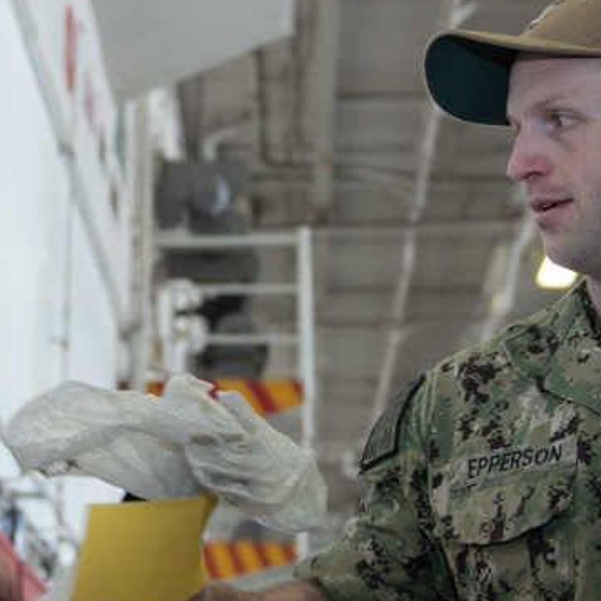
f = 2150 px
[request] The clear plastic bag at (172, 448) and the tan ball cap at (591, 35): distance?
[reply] approximately 0.52 metres
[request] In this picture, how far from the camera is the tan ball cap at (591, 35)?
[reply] approximately 1.84 metres
